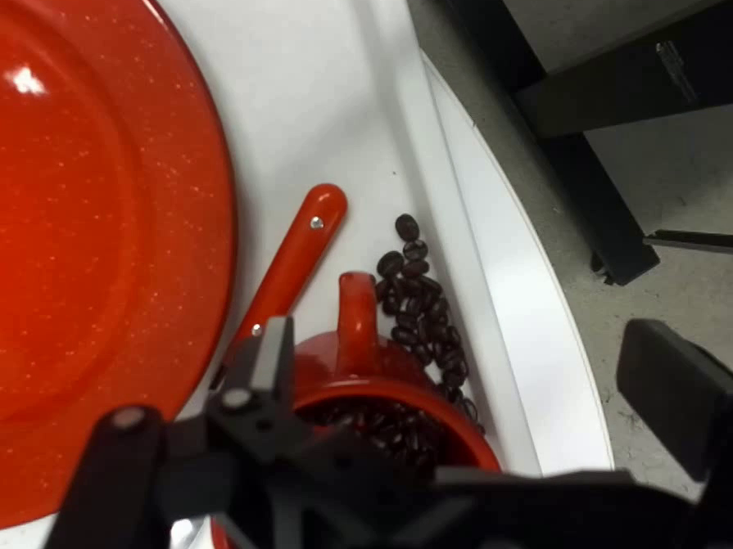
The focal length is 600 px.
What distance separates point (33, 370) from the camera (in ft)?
0.80

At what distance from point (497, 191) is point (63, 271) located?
18.3 cm

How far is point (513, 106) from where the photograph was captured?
3.097ft

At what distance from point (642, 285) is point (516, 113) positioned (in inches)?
14.42

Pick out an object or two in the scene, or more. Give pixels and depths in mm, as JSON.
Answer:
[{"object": "spoon", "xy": [296, 258], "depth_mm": 240}]

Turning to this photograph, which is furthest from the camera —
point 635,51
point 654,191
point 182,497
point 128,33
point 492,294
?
point 654,191

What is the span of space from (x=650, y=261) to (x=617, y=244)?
59mm

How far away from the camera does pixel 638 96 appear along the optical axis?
0.61 metres

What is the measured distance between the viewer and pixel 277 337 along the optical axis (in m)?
0.14

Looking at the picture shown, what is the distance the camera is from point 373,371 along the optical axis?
0.560 ft

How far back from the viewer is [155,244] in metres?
0.23

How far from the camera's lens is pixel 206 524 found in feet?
0.85

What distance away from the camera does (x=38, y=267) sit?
240 mm

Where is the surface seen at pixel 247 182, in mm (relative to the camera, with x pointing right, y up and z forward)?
(-49, 38, 246)

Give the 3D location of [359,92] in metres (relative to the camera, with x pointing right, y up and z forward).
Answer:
(-0.003, 0.074, 0.244)

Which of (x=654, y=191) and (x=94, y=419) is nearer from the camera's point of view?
(x=94, y=419)

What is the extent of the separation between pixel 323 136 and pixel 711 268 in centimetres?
98.6
